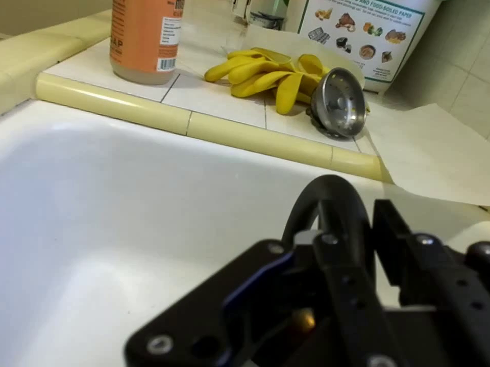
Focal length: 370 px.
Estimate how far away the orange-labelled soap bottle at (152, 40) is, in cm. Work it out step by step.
Actual size ≈ 6.4 cm
Opposite edges: (111, 39), (178, 42)
Size in the image = sqrt((178 - 111)^2 + (42 - 39)^2) = 67 px
Depth = focal length * actual size / size in the image = 370 * 6.4 / 67 = 35.3 cm
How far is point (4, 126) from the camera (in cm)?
29.0
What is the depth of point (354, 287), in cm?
9.5
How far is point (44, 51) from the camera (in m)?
0.368
